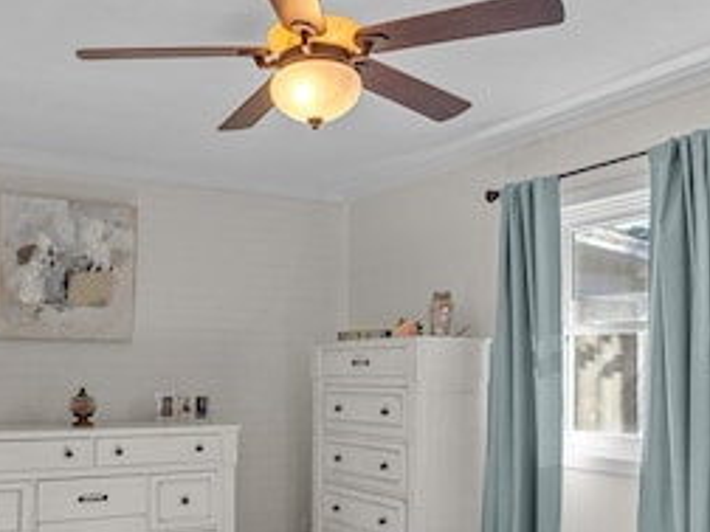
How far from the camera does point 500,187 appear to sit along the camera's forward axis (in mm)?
4377

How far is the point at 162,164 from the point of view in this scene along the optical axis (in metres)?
4.67

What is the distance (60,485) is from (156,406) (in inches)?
35.7

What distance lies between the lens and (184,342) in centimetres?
485

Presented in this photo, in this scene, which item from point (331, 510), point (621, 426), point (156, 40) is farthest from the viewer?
point (331, 510)

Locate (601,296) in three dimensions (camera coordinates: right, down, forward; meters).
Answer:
(1.08, 0.16, 4.02)

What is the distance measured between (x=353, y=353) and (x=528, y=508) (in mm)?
1211

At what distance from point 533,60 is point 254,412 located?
267cm

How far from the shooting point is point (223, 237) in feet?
16.6

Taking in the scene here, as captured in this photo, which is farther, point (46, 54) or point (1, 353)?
point (1, 353)

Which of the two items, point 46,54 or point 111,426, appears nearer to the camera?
point 46,54

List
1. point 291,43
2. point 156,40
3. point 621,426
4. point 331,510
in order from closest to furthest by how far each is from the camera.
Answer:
point 291,43 → point 156,40 → point 621,426 → point 331,510

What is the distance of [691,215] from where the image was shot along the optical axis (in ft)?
11.2

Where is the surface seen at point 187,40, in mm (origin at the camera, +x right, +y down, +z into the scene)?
(-599, -775, 3052)

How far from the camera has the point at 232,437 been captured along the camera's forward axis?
4.37 metres

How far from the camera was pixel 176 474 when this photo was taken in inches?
165

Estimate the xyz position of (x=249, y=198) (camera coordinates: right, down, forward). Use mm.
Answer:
(-655, -390, 5192)

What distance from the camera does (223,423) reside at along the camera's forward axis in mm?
4822

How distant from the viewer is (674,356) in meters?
3.35

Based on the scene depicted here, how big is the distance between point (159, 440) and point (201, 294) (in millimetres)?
1074

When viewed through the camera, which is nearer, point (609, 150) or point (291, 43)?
point (291, 43)

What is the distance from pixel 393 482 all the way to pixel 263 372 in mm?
1291

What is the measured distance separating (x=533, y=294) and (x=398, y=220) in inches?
50.1
